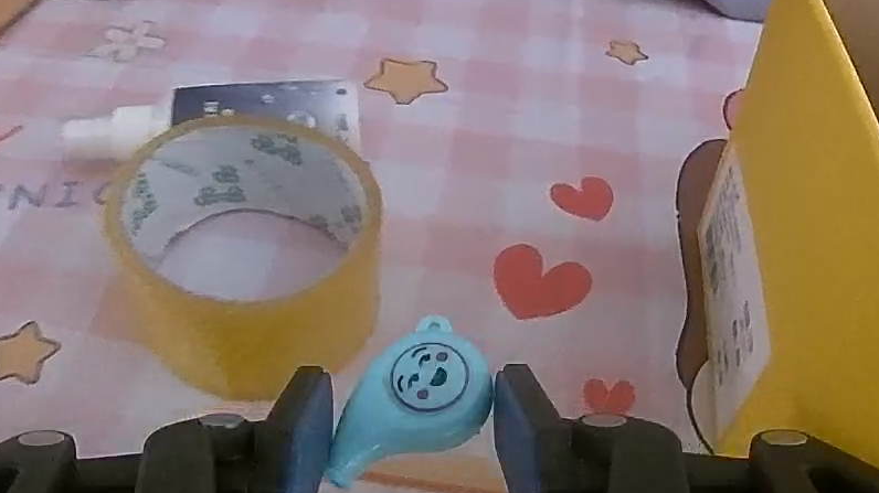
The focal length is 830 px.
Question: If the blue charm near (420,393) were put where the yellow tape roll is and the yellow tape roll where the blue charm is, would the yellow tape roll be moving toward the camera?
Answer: Yes

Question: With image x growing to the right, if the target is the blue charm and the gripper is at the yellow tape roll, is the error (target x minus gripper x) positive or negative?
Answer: Positive

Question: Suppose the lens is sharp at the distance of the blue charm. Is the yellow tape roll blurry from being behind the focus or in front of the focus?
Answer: Behind the focus

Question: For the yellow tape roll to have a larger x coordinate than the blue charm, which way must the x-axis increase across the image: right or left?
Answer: Left

